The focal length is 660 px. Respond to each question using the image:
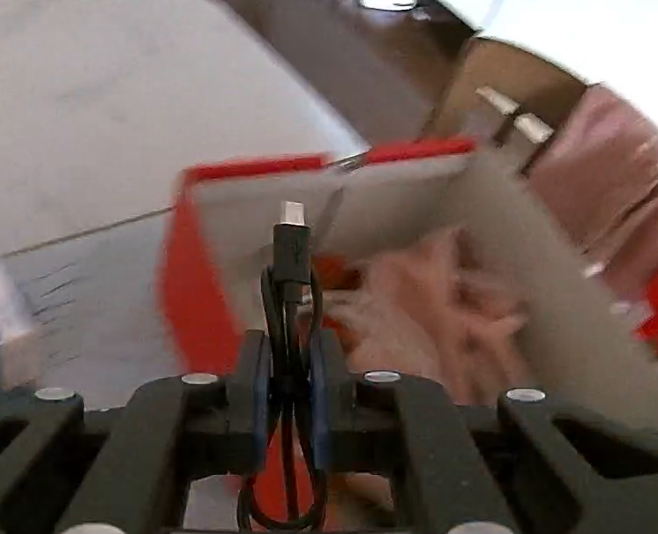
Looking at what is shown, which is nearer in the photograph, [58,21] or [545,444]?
[545,444]

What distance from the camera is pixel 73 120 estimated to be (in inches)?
18.63

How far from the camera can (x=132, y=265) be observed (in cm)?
41.3

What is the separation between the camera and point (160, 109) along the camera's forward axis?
51.6 centimetres

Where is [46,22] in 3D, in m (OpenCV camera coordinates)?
(-0.260, -0.221, 0.539)

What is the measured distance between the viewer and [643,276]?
2.256 ft

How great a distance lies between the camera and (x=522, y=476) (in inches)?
3.35

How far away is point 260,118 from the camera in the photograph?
21.59 inches

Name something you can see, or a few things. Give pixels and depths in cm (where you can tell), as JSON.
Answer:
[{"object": "red cardboard box", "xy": [198, 290], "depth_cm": 31.7}, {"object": "folded black cable", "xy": [287, 307]}]

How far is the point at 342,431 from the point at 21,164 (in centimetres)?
41.0

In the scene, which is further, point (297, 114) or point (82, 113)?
point (297, 114)

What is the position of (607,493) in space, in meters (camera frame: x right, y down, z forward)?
(0.032, 0.027, 0.069)

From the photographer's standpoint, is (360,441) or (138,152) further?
(138,152)

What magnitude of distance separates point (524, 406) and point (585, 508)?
28mm

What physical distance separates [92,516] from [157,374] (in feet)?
1.047

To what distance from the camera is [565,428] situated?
0.090 m

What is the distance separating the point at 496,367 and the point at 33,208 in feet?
1.023

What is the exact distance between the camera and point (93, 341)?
370 millimetres
